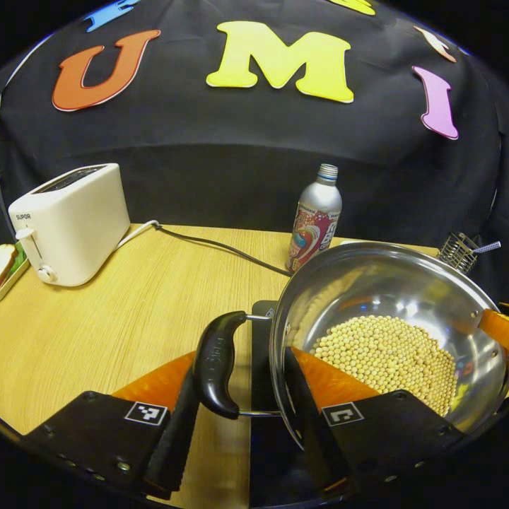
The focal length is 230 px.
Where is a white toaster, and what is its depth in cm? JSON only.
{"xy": [70, 223], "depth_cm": 21.1}
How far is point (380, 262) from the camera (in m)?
0.21
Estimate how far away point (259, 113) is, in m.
0.40
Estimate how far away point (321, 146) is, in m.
0.45
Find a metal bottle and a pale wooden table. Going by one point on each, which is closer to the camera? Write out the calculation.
Metal bottle: pixel (316, 219), depth ≈ 25.9 cm
Pale wooden table: pixel (98, 318), depth ≈ 22.3 cm
Comparison: 22.3 < 25.9
Closer: pale wooden table
